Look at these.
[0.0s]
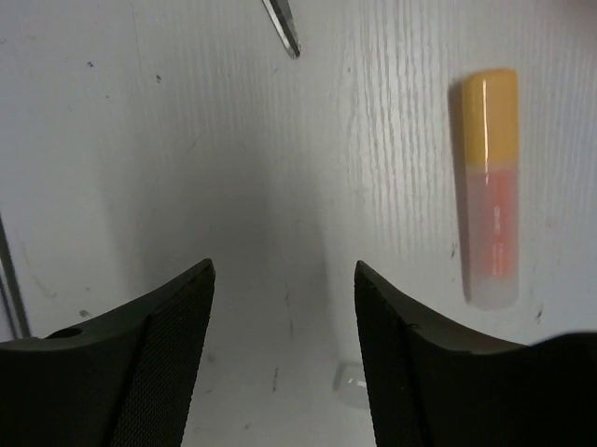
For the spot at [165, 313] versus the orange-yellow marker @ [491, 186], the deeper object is the orange-yellow marker @ [491, 186].
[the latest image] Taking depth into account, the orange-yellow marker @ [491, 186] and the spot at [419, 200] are 3.4 cm apart.
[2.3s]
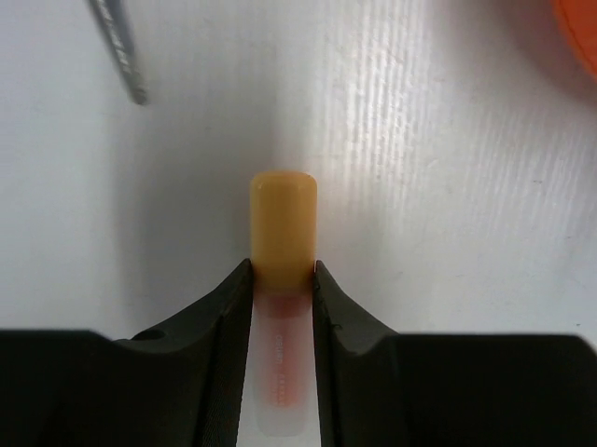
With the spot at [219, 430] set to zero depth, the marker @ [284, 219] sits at 4.6 cm.
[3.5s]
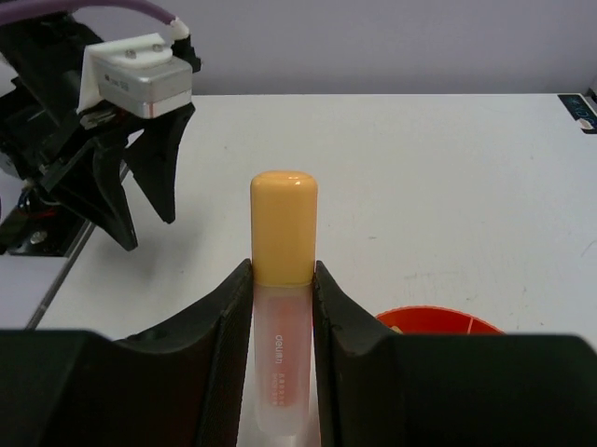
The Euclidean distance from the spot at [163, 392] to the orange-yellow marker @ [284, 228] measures 8.2 cm.
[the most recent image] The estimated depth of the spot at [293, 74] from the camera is 65.9 cm.
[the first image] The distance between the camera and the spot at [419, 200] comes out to 19.0 cm.
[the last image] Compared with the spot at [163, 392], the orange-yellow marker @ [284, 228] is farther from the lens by 7.7 cm.
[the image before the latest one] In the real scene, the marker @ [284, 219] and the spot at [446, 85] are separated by 8.1 cm, point to point.
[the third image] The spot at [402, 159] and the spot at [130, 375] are 51.1 cm apart.
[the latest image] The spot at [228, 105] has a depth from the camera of 63.3 cm.
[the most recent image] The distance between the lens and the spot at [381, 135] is 55.4 cm.
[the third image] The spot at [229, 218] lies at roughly 45.7 cm from the camera.
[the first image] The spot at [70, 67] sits 18.3 cm from the camera.
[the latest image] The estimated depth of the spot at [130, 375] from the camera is 4.5 cm.
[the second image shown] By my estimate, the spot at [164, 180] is 14.8 cm from the camera.
